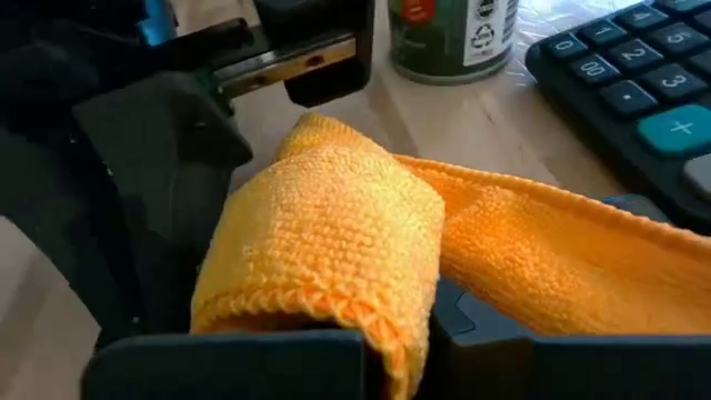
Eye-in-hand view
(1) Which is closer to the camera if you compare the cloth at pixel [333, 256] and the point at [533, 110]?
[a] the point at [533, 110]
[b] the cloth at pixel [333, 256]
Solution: b
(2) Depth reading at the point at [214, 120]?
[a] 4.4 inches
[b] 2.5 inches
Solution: a
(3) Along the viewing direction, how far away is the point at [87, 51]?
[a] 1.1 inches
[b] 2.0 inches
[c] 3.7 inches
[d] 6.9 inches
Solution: c
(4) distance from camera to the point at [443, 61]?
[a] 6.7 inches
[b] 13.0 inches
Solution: a
